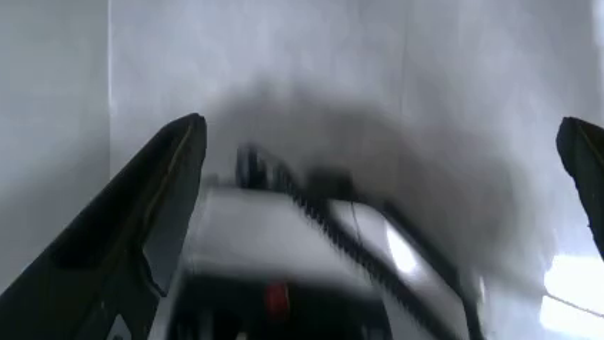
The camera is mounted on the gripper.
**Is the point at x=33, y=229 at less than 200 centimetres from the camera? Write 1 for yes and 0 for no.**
1

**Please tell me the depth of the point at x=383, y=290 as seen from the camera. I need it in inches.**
20.7 inches

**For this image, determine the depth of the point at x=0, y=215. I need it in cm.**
75.5 centimetres

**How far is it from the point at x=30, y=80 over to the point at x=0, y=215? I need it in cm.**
20.9 centimetres

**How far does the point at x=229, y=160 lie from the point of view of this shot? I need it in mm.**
826 millimetres

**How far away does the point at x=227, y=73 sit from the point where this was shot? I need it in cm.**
79.8 centimetres

